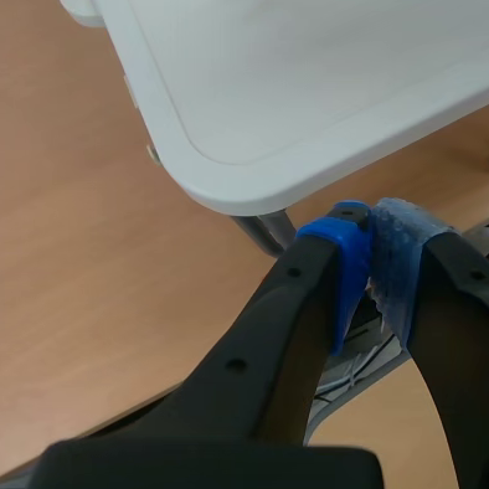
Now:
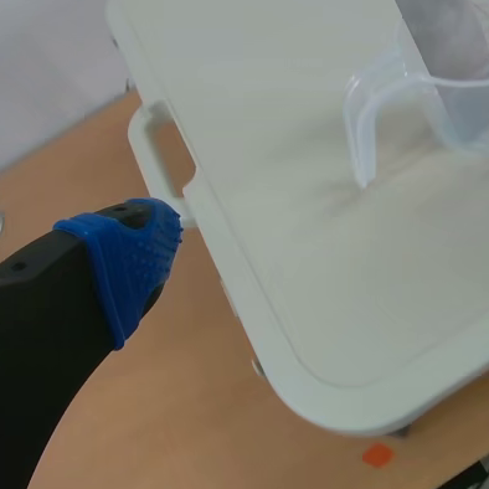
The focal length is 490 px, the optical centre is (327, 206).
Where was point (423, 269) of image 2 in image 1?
[318, 70]
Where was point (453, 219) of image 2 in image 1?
[353, 27]
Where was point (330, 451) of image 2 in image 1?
[233, 274]
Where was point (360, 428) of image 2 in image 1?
[241, 201]
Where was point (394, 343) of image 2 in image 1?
[281, 130]
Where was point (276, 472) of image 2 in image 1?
[181, 290]
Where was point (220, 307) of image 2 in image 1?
[138, 143]
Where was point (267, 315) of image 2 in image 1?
[165, 102]
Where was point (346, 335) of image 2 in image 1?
[238, 122]
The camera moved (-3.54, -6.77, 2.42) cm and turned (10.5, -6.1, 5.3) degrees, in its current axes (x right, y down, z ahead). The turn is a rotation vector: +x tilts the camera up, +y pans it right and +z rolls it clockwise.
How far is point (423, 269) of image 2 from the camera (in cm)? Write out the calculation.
In image 1: (318, 70)
Lens distortion: small
Corrected for the turn = (318, 70) rotated by (-10.5, 6.1, -5.3) degrees = (362, 162)
Shift in y = 162 − 269 = -107 px
Pixels from centre = 162 − 206 = -44 px
Depth = (focal length × move down − pixels from centre × move ahead) / shift = (490 × (-6.77) − (-44) × 2.42) / (-107) = (-3317.3 − (-106.48)) / (-107) = -3210.82 / (-107) = 30.0 cm
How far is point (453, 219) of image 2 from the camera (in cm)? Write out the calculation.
In image 1: (353, 27)
Lens distortion: small
Corrected for the turn = (353, 27) rotated by (-10.5, 6.1, -5.3) degrees = (391, 118)
Shift in y = 118 − 219 = -101 px
Pixels from centre = 118 − 206 = -88 px
Depth = (focal length × move down − pixels from centre × move ahead) / shift = (490 × (-6.77) − (-88) × 2.42) / (-101) = (-3317.3 − (-212.96)) / (-101) = -3104.34 / (-101) = 30.7 cm
